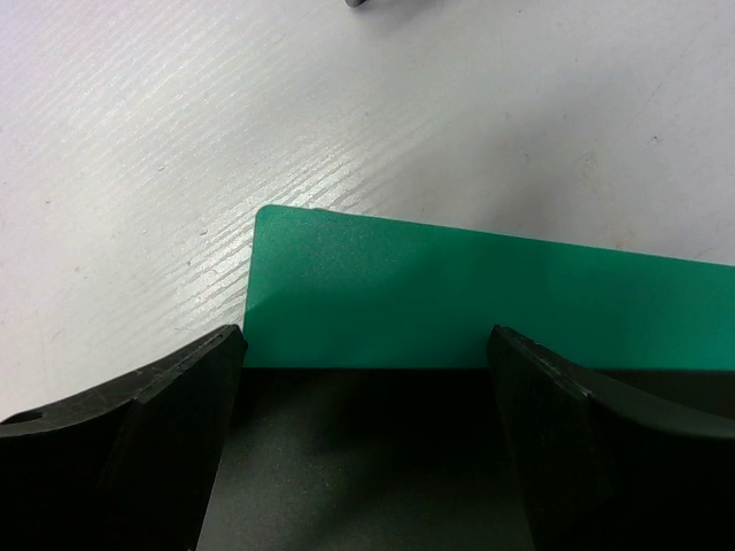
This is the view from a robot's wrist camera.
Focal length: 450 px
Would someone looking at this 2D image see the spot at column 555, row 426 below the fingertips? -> yes
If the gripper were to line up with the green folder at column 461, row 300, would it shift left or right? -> right
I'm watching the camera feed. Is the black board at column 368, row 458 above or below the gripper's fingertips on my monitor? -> below
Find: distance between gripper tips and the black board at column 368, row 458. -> 4.2 cm
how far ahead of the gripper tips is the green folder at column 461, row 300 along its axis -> 0.8 cm
